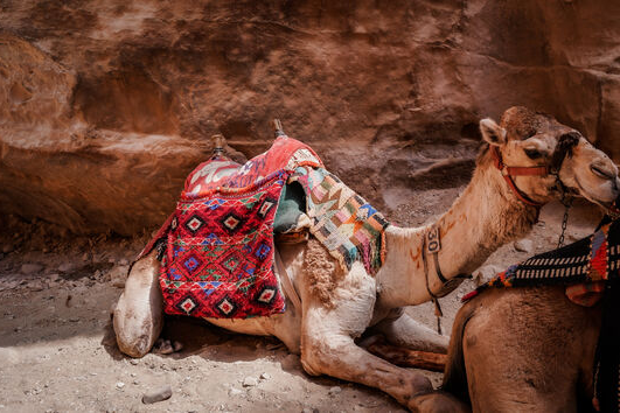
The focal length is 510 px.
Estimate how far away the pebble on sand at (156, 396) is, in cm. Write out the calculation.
Opposite edges: (141, 400), (172, 392)
Real size ≈ 15.7 cm
Apparent size = √((172 − 141)² + (400 − 392)²) = 32 px
Depth = focal length × real size / apparent size = 510 × 15.7 / 32 = 250.2 cm
